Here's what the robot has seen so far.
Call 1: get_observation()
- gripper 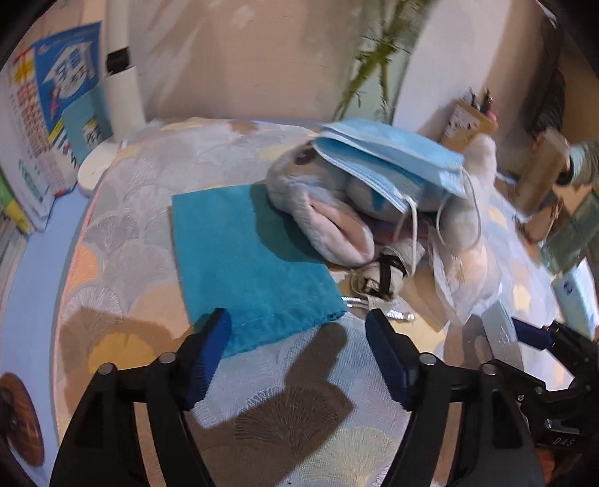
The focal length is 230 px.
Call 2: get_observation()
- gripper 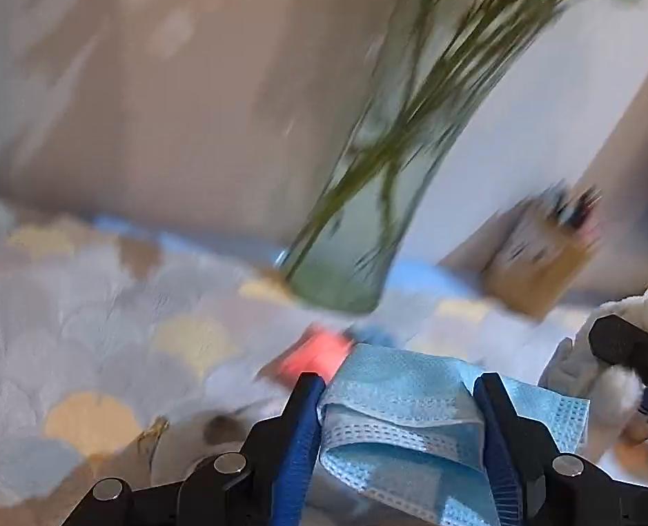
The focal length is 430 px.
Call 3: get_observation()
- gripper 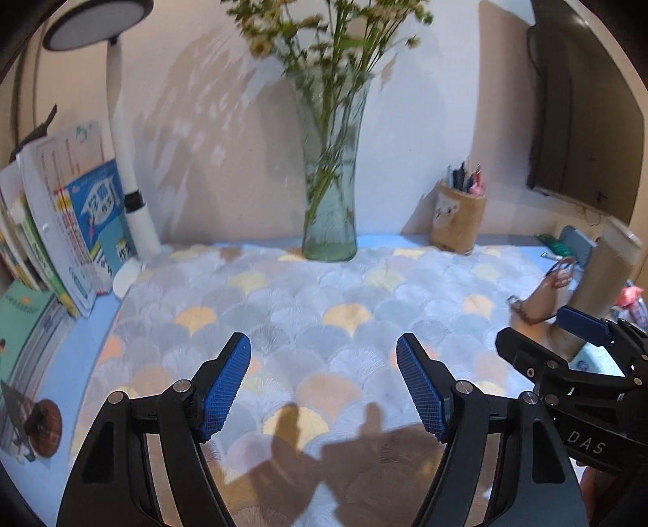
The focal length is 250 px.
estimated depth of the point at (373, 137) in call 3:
36 cm.
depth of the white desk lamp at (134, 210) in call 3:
32 cm.
